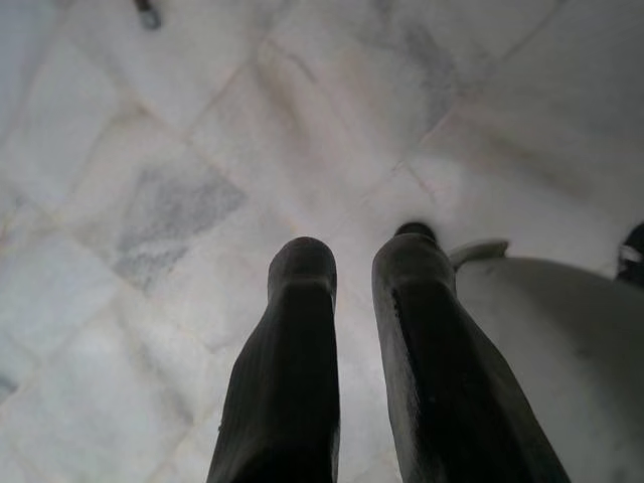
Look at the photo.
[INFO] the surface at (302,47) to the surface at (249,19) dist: 86 mm
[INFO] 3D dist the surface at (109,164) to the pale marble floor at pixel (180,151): 119 mm
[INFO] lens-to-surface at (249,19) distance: 574 mm
